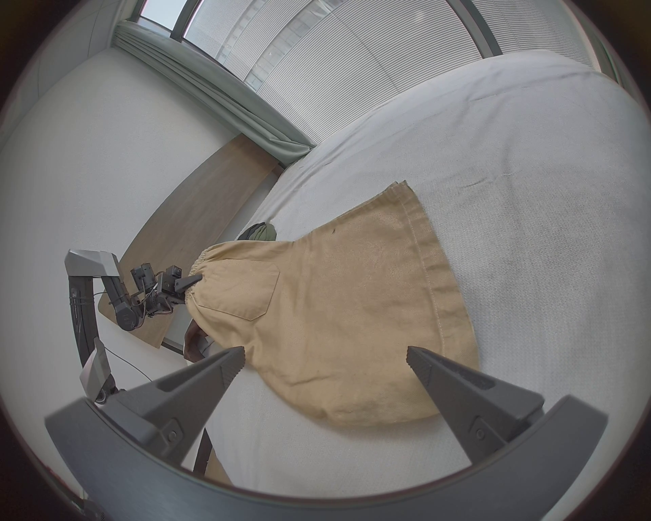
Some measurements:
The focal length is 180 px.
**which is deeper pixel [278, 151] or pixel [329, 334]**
pixel [278, 151]

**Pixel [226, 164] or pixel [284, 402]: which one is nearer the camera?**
pixel [284, 402]

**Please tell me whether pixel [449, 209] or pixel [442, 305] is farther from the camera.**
pixel [449, 209]

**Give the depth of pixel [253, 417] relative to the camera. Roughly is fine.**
18 centimeters

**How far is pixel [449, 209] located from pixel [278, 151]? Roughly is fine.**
130 centimeters

